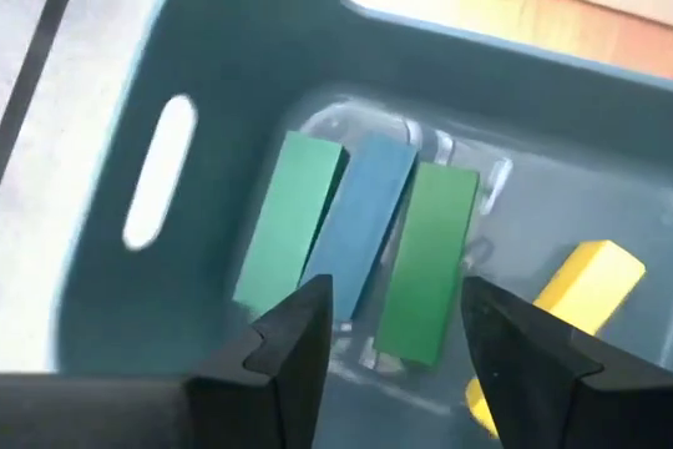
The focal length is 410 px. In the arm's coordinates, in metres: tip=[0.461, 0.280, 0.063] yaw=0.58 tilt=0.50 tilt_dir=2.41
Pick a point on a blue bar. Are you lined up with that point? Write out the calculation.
Blue bar: at (367, 213)
Spot straight below the gripper: (406, 295)
Offset right in the image ≈ -0.016 m
Offset up in the image ≈ 0.033 m
Image right, in the arm's axes = (cos(yaw), sin(yaw)) = (cos(0.58), sin(0.58)) = (0.836, 0.548)
Image up, in the arm's axes = (-sin(yaw), cos(yaw)) = (-0.548, 0.836)
Move = offset right × image right + offset up × image up = -0.016 × (0.836, 0.548) + 0.033 × (-0.548, 0.836) = (-0.031, 0.019) m
Target = tip + move = (0.461, 0.280) + (-0.031, 0.019) = (0.430, 0.299) m
Length of the move = √((-0.031)² + 0.019²) = 0.036 m
Lined up (within 0.02 m)? 0.036 ≥ 0.02, so no
